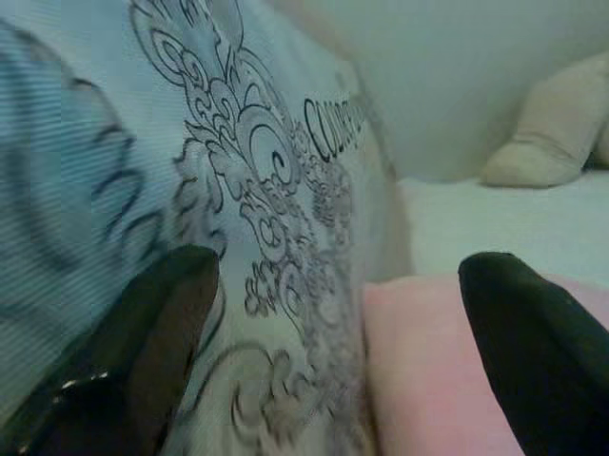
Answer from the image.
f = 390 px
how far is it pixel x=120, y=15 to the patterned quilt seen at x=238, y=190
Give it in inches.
It comes to 2.5 in.
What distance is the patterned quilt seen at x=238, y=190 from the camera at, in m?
That's 0.143 m.
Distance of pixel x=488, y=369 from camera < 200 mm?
Yes.
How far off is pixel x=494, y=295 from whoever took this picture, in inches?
3.3 in or so.
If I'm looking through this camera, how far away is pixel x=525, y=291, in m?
Around 0.074 m.
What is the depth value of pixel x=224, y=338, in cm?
It's 11.6 cm away.
